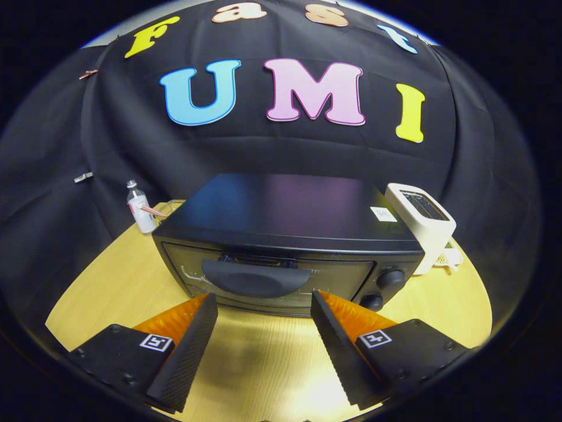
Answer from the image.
Taking the black toaster oven at (285, 217) as the closer one, how much farther is the small bottle at (141, 208), in cm?
21.4
Say the depth of the wooden table at (115, 288). Measure in cm.
27.9
How far would I have to move to get from the white slot toaster at (422, 225) to the small bottle at (141, 208) in a straight line, in cm?
70.1
What depth does the camera see the white slot toaster at (422, 225) at, in cm?
31.4
For point (267, 255) and point (375, 208), whose distance to the camera is larger?
point (375, 208)
From the camera's point of view, is the dark curved handle at (256, 278) or point (327, 226) farther away?
point (327, 226)
From where this photo was taken, how far away is point (387, 109), in cm?
60.8
Okay, point (177, 269) versus point (398, 192): which one's closer to the camera?
point (177, 269)
